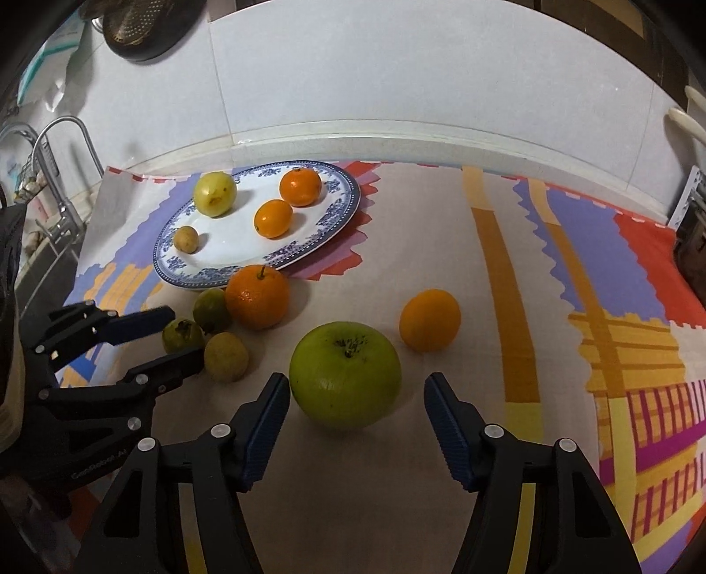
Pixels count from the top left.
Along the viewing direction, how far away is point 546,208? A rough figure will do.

25 centimetres.

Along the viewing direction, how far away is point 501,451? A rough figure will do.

6 centimetres.

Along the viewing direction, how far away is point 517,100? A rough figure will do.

20 centimetres.

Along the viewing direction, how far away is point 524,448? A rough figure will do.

6 centimetres.

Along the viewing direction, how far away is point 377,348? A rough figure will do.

11 centimetres.

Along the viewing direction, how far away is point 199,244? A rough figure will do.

23 centimetres.

